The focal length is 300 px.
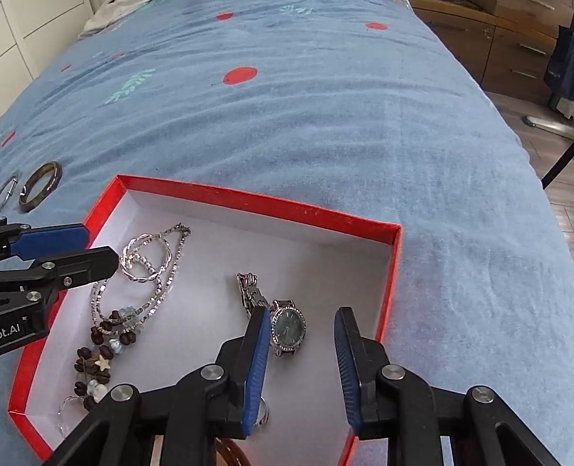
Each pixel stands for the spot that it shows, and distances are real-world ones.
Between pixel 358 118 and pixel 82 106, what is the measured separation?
44.4 cm

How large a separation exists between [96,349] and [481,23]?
5.255 ft

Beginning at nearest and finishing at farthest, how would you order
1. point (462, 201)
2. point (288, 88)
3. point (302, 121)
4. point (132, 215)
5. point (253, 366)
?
point (253, 366)
point (462, 201)
point (132, 215)
point (302, 121)
point (288, 88)

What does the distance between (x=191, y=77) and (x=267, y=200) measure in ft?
1.016

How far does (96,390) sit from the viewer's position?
0.470ft

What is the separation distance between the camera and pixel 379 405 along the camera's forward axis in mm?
66

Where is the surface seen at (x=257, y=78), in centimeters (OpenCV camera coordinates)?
(-3.7, -18.7, 32.8)

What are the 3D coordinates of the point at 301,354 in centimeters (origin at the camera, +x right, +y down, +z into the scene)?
(0.7, 6.4, 14.9)

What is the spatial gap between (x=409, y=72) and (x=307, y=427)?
38.3cm

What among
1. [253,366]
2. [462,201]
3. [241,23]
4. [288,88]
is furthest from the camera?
[241,23]

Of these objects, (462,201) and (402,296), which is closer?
(402,296)

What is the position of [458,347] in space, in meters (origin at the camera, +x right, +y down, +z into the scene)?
(0.093, 0.062, 0.136)

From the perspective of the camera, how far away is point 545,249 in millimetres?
166

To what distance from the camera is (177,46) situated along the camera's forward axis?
466 mm

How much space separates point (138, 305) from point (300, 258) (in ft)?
0.369

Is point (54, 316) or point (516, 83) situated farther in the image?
point (516, 83)

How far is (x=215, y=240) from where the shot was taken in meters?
0.197

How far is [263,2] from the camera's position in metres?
0.618

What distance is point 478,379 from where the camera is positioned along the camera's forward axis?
124 mm

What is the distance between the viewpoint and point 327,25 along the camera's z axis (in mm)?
449

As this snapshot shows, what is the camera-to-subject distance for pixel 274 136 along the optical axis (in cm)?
25.0

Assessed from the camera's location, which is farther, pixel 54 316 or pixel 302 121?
pixel 302 121

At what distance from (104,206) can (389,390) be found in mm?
214
